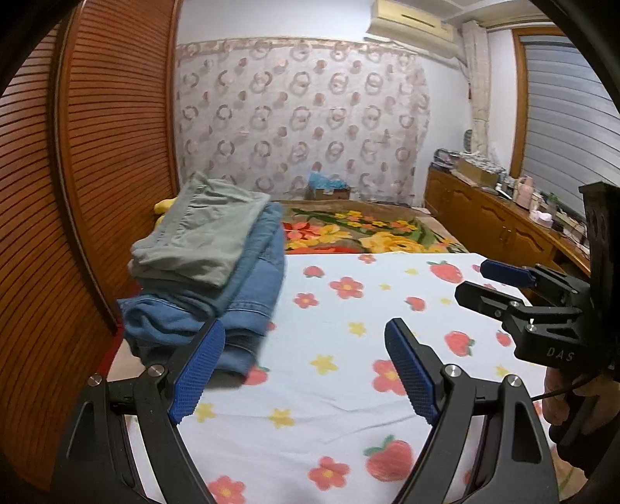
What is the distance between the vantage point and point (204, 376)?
0.083 meters

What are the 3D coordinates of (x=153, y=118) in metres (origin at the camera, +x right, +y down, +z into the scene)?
(-0.654, -0.616, 0.747)

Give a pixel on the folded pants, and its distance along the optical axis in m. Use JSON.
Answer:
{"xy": [209, 268], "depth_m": 0.211}

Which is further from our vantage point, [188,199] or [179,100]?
[179,100]

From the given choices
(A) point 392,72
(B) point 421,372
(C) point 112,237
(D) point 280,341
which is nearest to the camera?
(B) point 421,372

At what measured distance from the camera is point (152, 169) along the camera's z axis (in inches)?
31.81

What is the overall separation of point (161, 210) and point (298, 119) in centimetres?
139.3

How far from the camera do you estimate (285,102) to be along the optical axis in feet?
5.333

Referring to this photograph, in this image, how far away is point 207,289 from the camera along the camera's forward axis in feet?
0.686

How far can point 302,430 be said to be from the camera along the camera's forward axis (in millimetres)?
175

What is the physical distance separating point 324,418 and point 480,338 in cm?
24.5

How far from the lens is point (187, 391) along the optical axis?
0.069 m

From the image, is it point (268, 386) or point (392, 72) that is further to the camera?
point (392, 72)

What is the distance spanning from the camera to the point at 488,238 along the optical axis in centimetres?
127.9

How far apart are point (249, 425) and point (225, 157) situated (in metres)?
2.036

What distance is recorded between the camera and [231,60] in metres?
1.377

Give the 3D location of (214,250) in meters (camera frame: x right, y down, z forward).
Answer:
(-0.089, -0.010, 0.227)

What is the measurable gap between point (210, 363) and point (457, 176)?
2.128 meters

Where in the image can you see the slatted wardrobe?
(109, 155)

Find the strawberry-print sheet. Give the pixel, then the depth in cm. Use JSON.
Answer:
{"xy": [349, 388], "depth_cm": 21.4}
